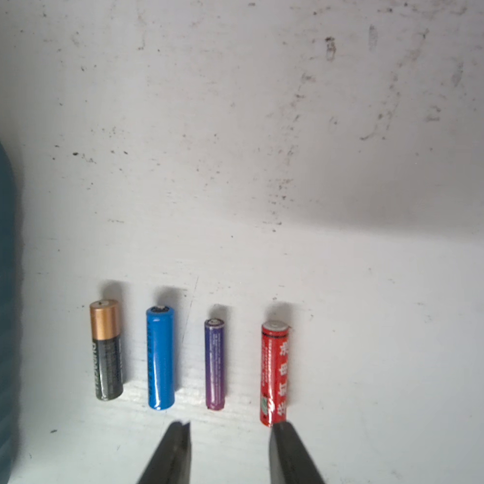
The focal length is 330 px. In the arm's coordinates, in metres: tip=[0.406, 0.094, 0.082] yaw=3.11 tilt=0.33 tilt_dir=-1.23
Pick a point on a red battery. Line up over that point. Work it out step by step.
Red battery: pixel (275, 331)
Where the gripper would land: (241, 335)
Error right in the picture ~ 0.017 m
Error up in the picture ~ 0.008 m
Picture right, in the arm's axes = (cos(yaw), sin(yaw)) = (cos(3.11), sin(3.11)) = (-1.000, 0.032)
Picture up, in the arm's axes = (-sin(yaw), cos(yaw)) = (-0.032, -1.000)
Move = error right * picture right + error up * picture up = 0.017 * (-1.000, 0.032) + 0.008 * (-0.032, -1.000) = (-0.017, -0.007) m
New position = tip + move = (0.406, 0.094) + (-0.017, -0.007) = (0.389, 0.087) m
Distance to move = sqrt((-0.017)**2 + (-0.007)**2) = 0.018 m
Lined up before moving (within 0.02 m)? 0.018 < 0.02, so yes
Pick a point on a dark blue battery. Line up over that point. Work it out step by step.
Dark blue battery: pixel (161, 351)
Where the gripper would land: (241, 335)
Error right in the picture ~ -0.039 m
Error up in the picture ~ -0.005 m
Picture right, in the arm's axes = (cos(yaw), sin(yaw)) = (cos(3.11), sin(3.11)) = (-1.000, 0.032)
Picture up, in the arm's axes = (-sin(yaw), cos(yaw)) = (-0.032, -1.000)
Move = error right * picture right + error up * picture up = -0.039 * (-1.000, 0.032) + (-0.005) * (-0.032, -1.000) = (0.039, 0.004) m
New position = tip + move = (0.406, 0.094) + (0.039, 0.004) = (0.445, 0.098) m
Distance to move = sqrt(0.039**2 + 0.004**2) = 0.039 m
Lined up before moving (within 0.02 m)? 0.039 >= 0.02, so no
